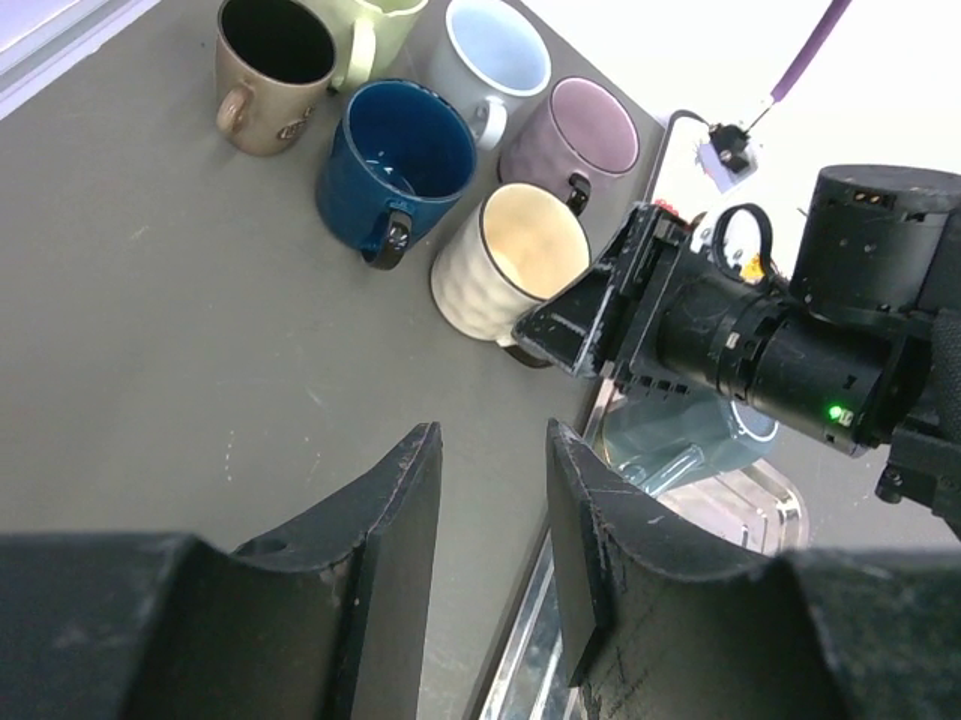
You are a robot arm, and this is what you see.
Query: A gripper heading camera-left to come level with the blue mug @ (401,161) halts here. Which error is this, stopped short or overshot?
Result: stopped short
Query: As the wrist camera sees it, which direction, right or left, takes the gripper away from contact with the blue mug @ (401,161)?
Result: right
